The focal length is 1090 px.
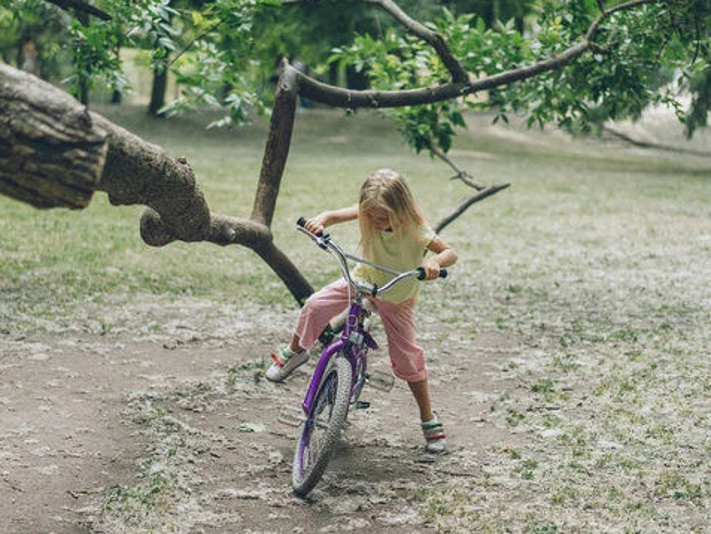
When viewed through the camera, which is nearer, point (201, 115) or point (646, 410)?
point (646, 410)

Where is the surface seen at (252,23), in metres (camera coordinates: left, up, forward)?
(0.82, 1.95, 8.68)

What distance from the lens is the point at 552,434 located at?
6.08 m

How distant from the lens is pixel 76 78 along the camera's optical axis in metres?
8.16

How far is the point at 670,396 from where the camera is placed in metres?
6.89

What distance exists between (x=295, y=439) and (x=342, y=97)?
2813mm

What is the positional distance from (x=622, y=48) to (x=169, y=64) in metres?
3.79

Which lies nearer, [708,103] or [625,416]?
[625,416]

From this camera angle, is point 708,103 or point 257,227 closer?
point 257,227

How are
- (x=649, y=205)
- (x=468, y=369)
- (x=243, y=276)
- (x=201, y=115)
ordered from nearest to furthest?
1. (x=468, y=369)
2. (x=243, y=276)
3. (x=649, y=205)
4. (x=201, y=115)

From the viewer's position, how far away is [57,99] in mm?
3293

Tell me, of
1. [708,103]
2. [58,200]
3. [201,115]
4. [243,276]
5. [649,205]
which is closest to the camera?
[58,200]

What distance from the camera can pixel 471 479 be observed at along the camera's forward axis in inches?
209

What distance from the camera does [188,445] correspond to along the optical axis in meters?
5.66

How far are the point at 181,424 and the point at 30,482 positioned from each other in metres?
1.19

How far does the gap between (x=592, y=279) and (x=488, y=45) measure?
3281 millimetres

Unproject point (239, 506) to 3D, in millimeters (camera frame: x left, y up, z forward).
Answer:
(522, -1074, 4883)

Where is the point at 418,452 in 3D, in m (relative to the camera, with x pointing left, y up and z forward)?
(-0.33, -0.98, 5.76)

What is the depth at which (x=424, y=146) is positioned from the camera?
10.1 metres

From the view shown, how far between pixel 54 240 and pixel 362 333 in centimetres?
795

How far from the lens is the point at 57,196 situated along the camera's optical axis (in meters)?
3.36

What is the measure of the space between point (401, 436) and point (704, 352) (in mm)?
3079

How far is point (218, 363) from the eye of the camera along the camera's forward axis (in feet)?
24.6
